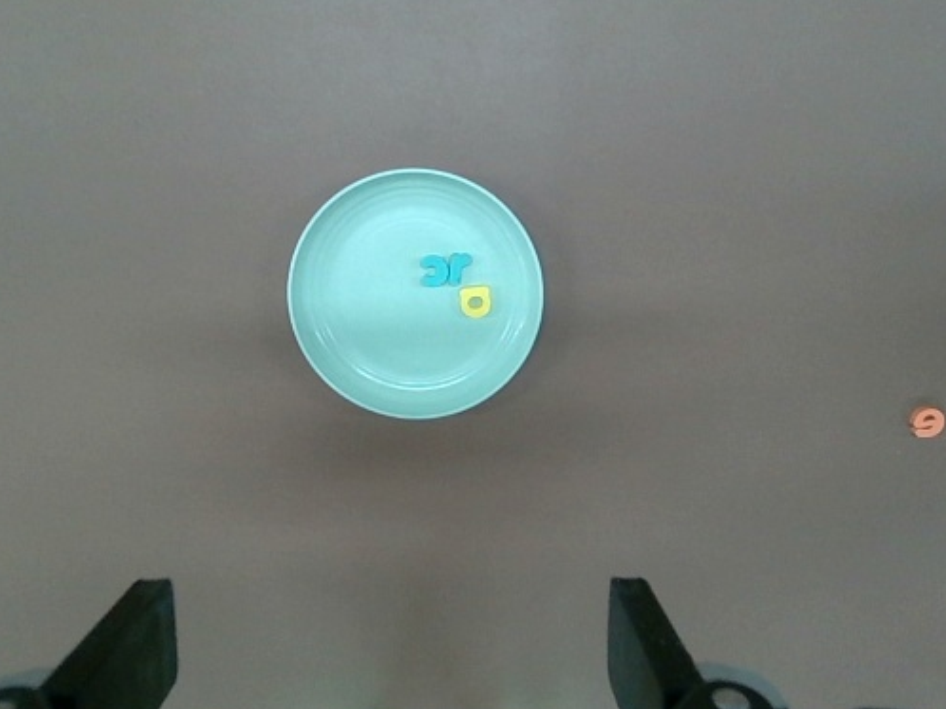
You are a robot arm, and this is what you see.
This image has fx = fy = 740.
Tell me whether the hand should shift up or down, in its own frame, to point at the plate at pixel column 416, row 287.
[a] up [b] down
a
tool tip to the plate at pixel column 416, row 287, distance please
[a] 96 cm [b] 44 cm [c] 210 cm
b
